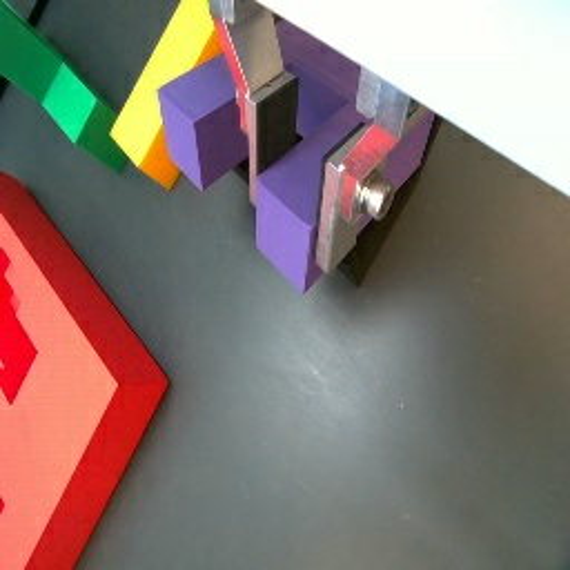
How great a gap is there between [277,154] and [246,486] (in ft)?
0.521

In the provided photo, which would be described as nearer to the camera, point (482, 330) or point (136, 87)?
point (482, 330)

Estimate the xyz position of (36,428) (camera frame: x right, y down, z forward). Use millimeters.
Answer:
(-154, 68, 220)

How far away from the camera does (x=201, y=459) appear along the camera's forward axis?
239 millimetres

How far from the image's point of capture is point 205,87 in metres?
0.186

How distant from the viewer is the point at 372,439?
20.5cm

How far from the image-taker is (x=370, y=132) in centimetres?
12.1

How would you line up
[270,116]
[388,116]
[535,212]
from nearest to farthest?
[388,116]
[270,116]
[535,212]

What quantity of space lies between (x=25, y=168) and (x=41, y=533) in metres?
0.259

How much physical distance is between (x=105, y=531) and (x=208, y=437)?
10.1 cm

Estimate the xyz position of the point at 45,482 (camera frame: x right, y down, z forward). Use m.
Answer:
(-0.144, 0.090, 0.213)

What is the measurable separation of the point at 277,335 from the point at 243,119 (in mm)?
113

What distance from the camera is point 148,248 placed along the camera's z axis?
0.276 metres

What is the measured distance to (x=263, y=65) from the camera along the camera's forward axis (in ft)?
0.452

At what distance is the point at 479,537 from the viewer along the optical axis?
0.181 metres

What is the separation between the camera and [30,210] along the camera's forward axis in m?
0.297

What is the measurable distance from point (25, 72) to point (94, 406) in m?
0.195

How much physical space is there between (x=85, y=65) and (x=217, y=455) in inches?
11.67

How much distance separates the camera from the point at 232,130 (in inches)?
7.59

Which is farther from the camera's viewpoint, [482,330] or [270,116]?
[482,330]

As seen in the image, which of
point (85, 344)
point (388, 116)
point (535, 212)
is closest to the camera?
point (388, 116)

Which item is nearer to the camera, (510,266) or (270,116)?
(270,116)

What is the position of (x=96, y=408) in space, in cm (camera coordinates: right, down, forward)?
(-10.8, 5.4, 20.7)
